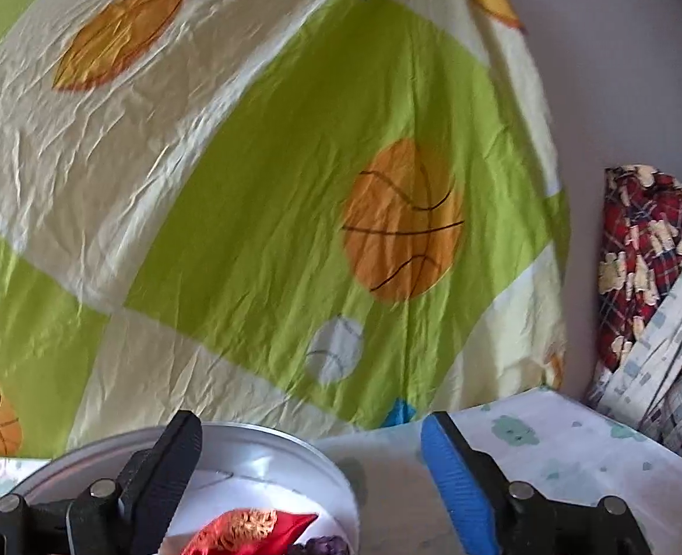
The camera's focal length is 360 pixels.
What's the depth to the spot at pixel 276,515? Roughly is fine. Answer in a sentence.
The distance from the camera to the spot at pixel 276,515 is 19 cm.
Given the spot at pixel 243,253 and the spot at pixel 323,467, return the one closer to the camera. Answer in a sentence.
In the comparison between the spot at pixel 243,253 and the spot at pixel 323,467, the closer to the camera is the spot at pixel 323,467.
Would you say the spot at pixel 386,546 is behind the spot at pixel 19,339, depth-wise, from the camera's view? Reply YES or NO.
NO
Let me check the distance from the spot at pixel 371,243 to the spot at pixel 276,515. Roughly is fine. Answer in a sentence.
The direct distance between the spot at pixel 371,243 and the spot at pixel 276,515 works out to 26 cm.
